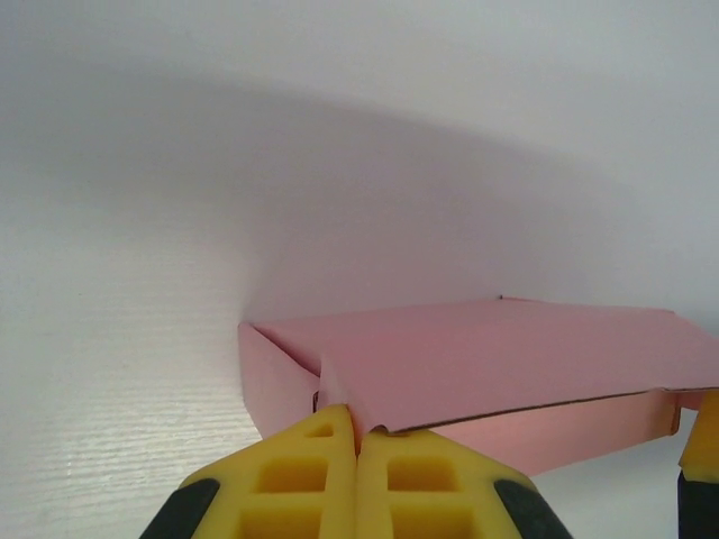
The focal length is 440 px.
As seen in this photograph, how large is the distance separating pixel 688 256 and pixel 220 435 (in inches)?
14.38

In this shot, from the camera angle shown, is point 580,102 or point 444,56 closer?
point 444,56

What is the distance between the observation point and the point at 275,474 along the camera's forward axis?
0.072 m

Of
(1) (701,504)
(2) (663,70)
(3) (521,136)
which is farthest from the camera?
(2) (663,70)

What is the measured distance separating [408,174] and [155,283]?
13.2 cm

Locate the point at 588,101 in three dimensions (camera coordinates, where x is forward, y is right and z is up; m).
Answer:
(0.279, 0.148, 0.107)

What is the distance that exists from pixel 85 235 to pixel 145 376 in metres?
0.063

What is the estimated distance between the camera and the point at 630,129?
0.299 metres

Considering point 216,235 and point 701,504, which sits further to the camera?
point 216,235

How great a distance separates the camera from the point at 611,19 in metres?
0.279

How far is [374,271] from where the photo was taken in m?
0.226

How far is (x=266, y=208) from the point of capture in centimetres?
19.9

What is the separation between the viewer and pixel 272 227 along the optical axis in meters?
0.201

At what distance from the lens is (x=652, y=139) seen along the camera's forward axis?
31.0 centimetres

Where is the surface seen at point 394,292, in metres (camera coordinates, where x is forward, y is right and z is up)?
(0.233, 0.021, -0.012)

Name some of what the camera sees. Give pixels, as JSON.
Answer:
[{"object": "paper box", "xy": [494, 359]}]

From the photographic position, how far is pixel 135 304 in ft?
0.593

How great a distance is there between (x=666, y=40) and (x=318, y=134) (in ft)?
0.888
